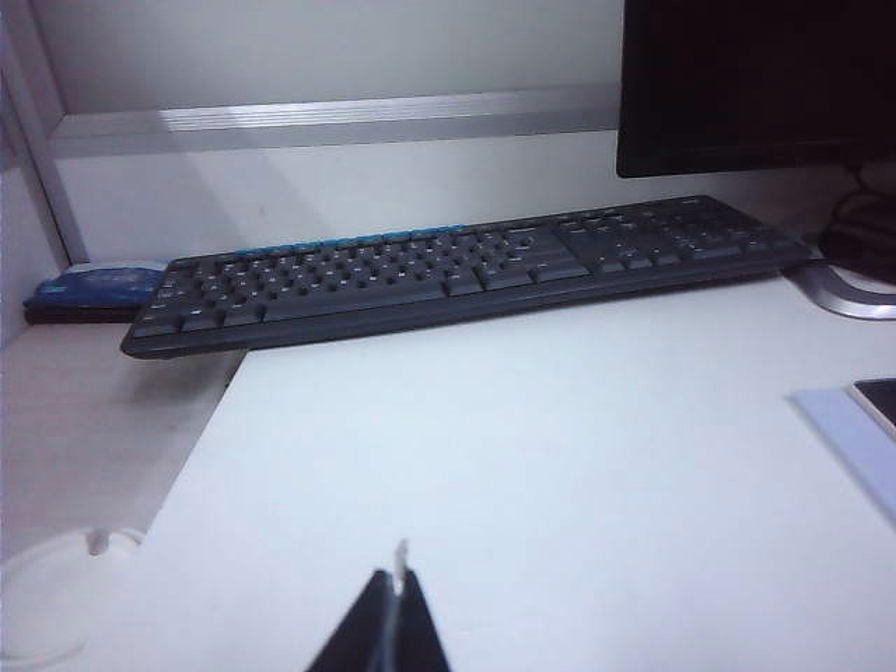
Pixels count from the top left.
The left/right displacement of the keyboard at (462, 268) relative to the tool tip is 0.008 m right.
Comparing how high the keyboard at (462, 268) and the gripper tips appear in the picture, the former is higher.
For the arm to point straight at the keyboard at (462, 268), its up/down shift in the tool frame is 0.087 m down.
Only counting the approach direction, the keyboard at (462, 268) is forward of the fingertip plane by 0.332 m.
